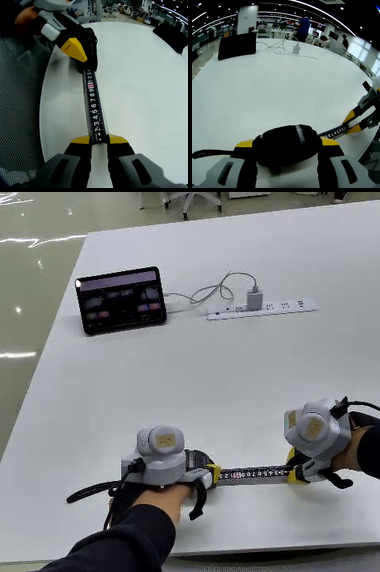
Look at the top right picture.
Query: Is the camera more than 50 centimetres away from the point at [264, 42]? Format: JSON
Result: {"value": true}
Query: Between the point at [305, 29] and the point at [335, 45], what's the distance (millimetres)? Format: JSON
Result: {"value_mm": 1959}
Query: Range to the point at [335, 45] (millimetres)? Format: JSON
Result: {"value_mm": 1174}
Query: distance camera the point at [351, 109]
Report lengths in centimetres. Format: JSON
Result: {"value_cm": 23.6}
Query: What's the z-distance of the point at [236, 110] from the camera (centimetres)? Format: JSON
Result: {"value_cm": 16.7}
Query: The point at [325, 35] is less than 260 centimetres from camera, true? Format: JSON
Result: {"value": false}
